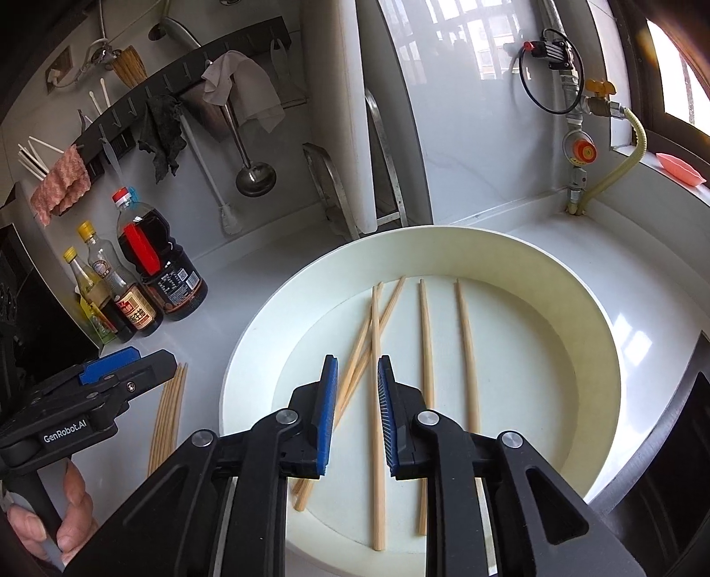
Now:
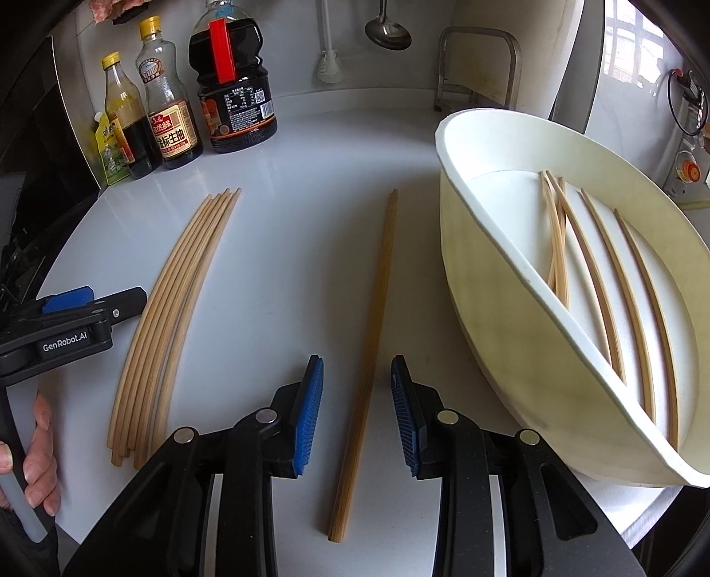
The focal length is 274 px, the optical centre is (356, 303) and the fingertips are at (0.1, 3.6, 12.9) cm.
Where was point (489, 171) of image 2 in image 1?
[323, 313]
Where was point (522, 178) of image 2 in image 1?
[354, 303]
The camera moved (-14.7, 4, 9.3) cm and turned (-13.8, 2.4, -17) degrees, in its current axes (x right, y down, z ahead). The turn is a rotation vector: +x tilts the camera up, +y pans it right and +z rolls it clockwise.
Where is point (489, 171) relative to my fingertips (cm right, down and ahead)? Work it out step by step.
In image 1: (323, 313)
Lens distortion: too large to triangulate
Depth by eye ≈ 18.8 cm
Right of the camera ≈ 11.0 cm
Down from the camera ≈ -10.9 cm
Offset = (right, down, depth) - fingertips = (11.0, -10.9, 18.8) - (0.1, 3.6, 12.9) = (10.9, -14.5, 5.9) cm
Would closing now pinch that exact spot? no
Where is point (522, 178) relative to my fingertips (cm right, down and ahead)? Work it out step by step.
In image 1: (354, 303)
Lens distortion: too large to triangulate
Depth by eye ≈ 18.7 cm
Right of the camera ≈ 14.4 cm
Down from the camera ≈ -10.8 cm
Offset = (right, down, depth) - fingertips = (14.4, -10.8, 18.7) - (0.1, 3.6, 12.9) = (14.3, -14.4, 5.8) cm
Would closing now pinch that exact spot? no
